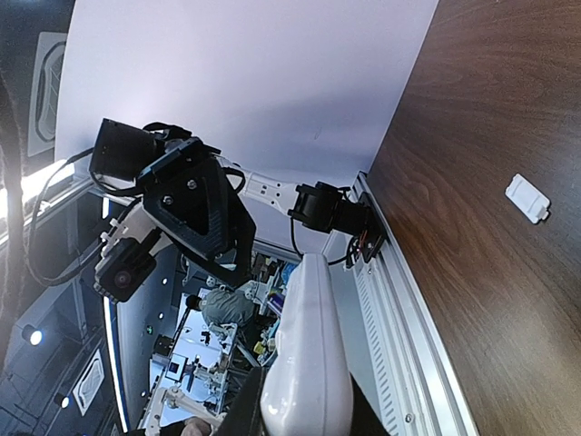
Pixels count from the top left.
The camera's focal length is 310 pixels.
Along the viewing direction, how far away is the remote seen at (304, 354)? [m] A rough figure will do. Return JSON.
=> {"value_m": 0.07}
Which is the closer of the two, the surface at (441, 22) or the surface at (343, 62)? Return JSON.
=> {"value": "surface at (441, 22)"}
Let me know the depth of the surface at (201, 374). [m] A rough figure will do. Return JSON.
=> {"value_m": 2.87}
